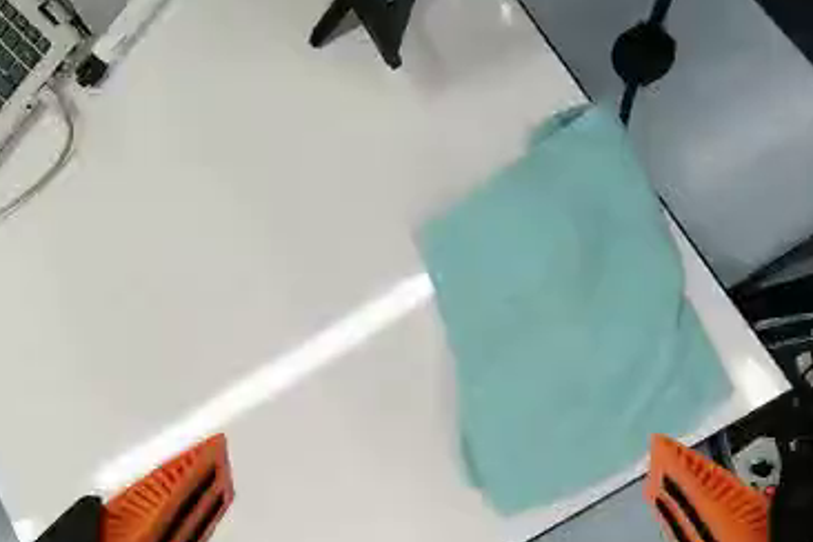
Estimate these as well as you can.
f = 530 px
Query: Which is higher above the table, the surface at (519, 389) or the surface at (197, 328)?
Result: surface at (519, 389)
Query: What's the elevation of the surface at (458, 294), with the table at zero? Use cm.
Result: 1.6
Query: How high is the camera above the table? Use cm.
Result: 40.0
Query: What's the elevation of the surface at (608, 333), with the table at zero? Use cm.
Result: 3.1
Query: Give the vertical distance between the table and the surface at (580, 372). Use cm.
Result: 2.9
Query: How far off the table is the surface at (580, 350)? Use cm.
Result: 3.0
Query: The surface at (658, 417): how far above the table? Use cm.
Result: 1.8
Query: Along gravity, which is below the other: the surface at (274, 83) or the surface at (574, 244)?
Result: surface at (274, 83)
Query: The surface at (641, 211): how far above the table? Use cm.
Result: 2.4
